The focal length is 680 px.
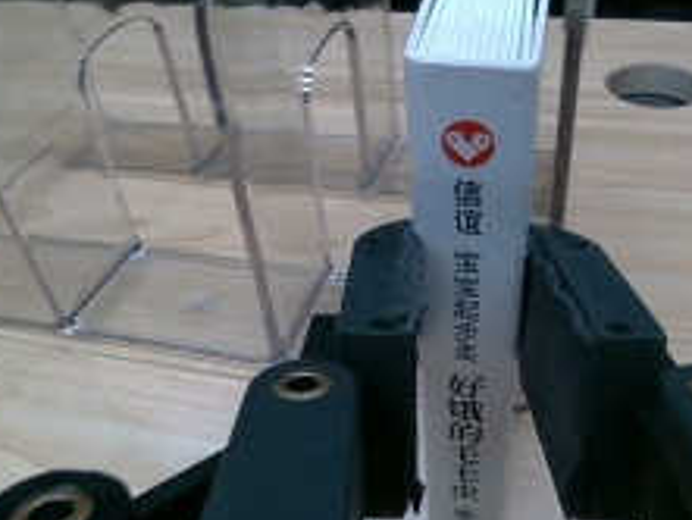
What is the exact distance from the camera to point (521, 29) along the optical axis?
0.081 metres

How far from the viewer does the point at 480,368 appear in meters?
0.104

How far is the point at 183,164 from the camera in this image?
0.325 meters

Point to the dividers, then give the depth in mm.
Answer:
[270, 120], 187 mm

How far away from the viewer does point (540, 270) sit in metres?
0.088

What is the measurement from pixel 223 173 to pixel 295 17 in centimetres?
12.7

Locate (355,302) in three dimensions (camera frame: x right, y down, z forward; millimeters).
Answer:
(1, 5, 81)

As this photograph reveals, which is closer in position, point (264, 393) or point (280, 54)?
point (264, 393)

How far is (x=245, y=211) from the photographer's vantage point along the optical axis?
0.178 meters

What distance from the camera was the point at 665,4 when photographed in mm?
1687

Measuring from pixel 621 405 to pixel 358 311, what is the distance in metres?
0.031

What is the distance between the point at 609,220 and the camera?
0.258 metres

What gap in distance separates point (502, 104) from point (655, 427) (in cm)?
4.0

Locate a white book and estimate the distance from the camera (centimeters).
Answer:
[474, 274], 9.3 centimeters

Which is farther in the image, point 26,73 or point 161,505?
point 26,73

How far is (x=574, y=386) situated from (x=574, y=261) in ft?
0.063

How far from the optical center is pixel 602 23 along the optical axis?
40.2cm

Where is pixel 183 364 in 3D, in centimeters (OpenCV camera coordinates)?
(-5.3, 3.5, 23.1)

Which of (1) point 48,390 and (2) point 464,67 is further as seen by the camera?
(1) point 48,390
